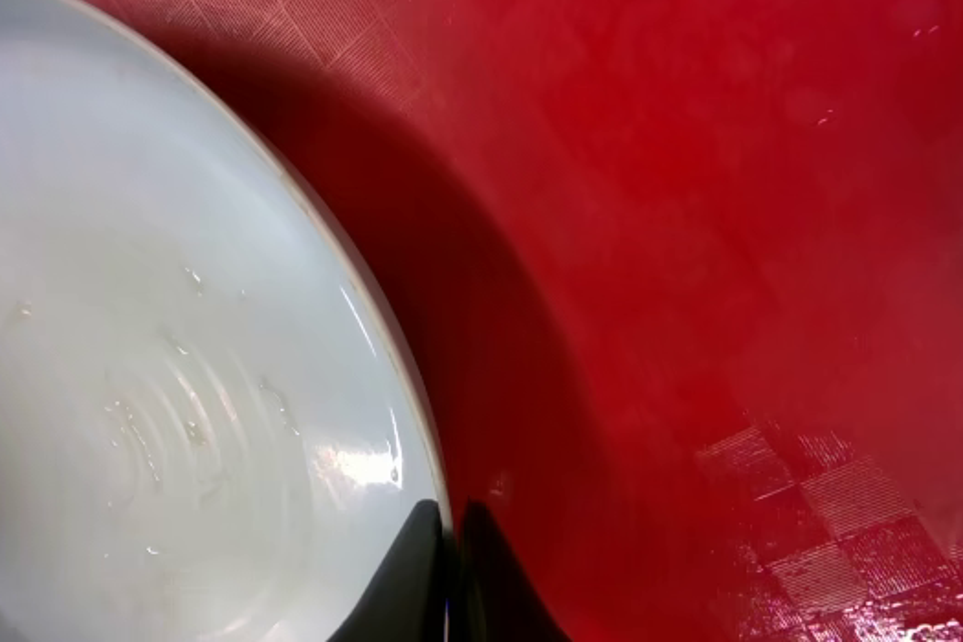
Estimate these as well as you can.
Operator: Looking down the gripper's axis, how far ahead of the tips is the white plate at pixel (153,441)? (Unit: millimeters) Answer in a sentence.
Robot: The approach depth from the fingertips to the white plate at pixel (153,441) is about 29 millimeters.
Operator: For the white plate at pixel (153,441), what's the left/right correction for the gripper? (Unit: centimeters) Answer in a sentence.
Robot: With respect to the gripper tips, the lateral displacement of the white plate at pixel (153,441) is 6.2 centimeters left.
